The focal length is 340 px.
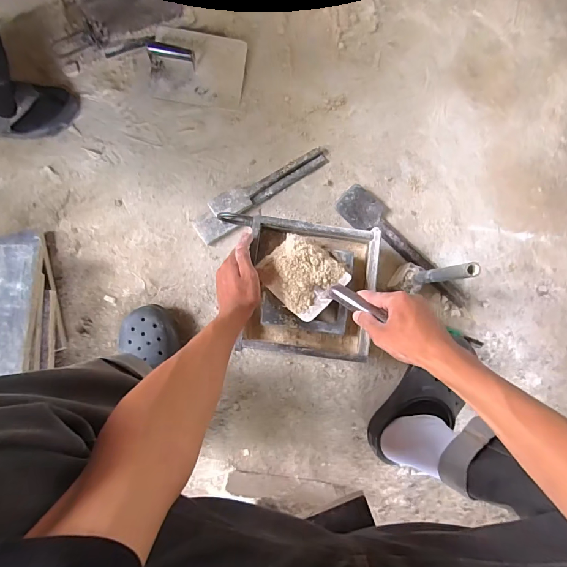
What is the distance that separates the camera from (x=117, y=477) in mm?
227

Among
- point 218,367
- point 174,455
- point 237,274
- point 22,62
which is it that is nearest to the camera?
point 174,455

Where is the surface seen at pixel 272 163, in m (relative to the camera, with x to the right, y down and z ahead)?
(-0.024, -0.274, 0.783)

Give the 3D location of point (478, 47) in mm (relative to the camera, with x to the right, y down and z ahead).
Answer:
(469, -567, 826)

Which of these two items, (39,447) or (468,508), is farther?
(468,508)

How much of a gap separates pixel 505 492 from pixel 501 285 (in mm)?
424

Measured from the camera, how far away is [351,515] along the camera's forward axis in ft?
1.574

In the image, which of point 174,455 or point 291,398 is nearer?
point 174,455

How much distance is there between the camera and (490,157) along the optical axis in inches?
30.30

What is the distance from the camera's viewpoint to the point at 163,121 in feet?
2.591

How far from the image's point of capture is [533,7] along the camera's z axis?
0.869 metres

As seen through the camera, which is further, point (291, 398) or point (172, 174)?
point (172, 174)

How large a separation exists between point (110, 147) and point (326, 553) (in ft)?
2.765

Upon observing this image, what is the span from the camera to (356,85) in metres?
0.817

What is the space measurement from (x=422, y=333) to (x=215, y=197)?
52.4 centimetres

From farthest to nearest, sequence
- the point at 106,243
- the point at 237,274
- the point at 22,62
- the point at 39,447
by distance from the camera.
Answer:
the point at 22,62 → the point at 106,243 → the point at 237,274 → the point at 39,447

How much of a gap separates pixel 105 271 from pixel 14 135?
0.387m

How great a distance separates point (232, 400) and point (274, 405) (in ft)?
0.274

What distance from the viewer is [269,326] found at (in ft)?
2.025

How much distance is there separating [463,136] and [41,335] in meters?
0.960

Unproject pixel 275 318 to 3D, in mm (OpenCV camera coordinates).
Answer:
(-13, 60, 584)

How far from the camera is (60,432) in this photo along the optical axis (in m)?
0.256

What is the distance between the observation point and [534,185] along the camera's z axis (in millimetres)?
771
